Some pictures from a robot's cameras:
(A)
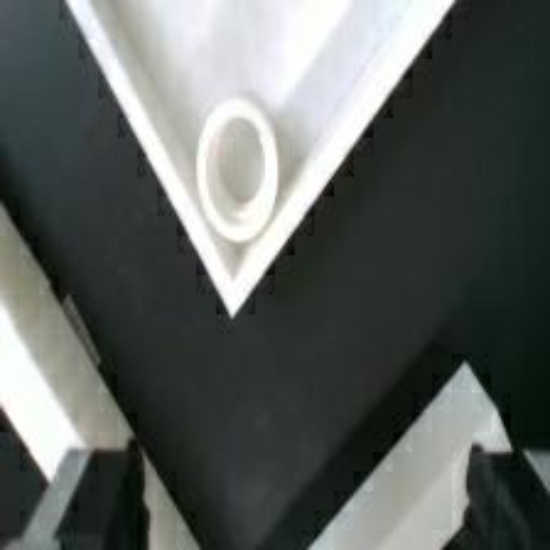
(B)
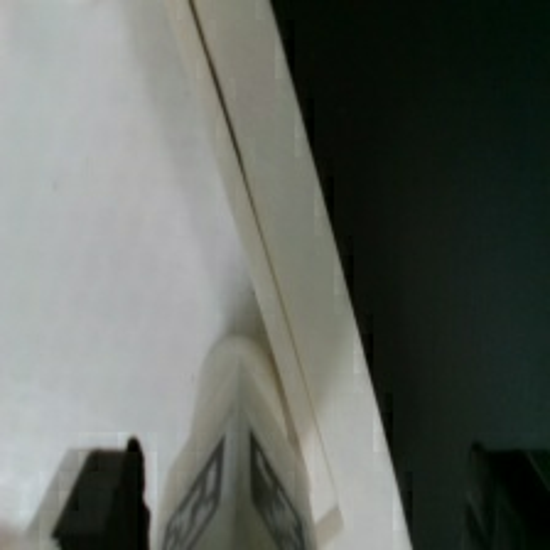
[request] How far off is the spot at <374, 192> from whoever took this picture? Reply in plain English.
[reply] Somewhere near 15.6 centimeters.
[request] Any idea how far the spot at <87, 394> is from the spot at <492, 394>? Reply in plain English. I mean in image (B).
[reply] Best guess: 16.8 centimeters.
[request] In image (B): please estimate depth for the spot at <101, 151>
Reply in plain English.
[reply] Maybe 14.0 centimeters.
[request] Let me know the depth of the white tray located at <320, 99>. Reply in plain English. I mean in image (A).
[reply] Its depth is about 17.3 centimeters.
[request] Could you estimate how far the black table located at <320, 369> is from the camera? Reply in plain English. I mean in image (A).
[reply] The camera is 19.9 centimeters from the black table located at <320, 369>.
